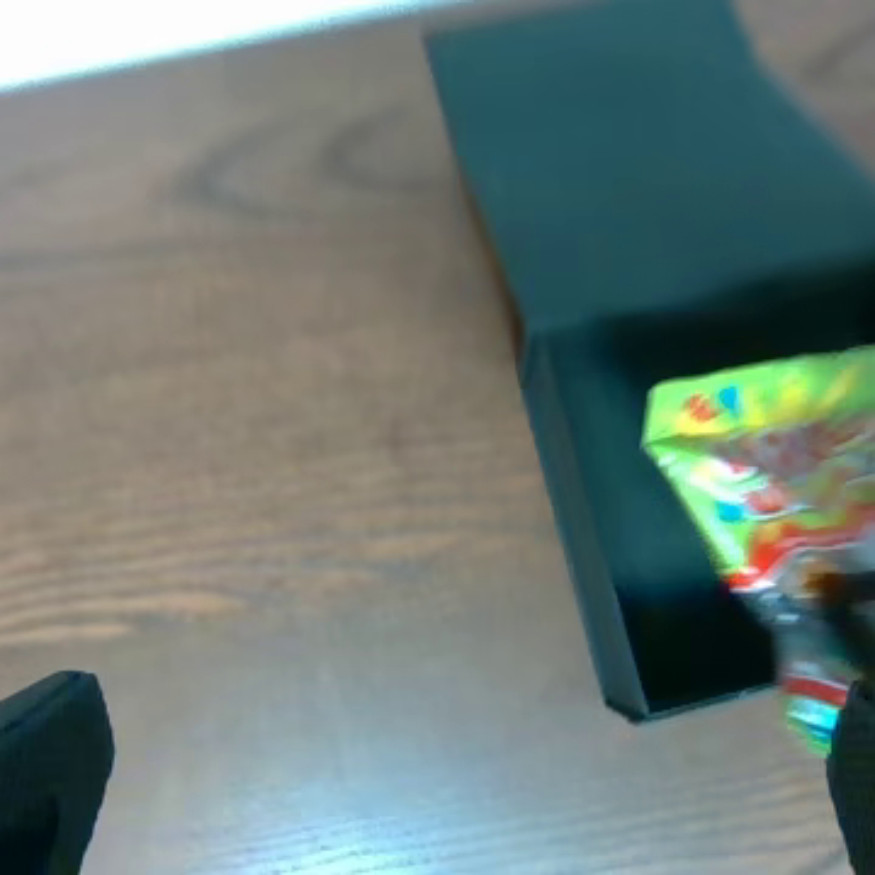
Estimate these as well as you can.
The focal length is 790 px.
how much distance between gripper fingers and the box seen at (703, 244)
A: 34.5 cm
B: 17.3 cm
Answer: A
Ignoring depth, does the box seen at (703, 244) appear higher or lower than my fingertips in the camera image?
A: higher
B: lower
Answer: A
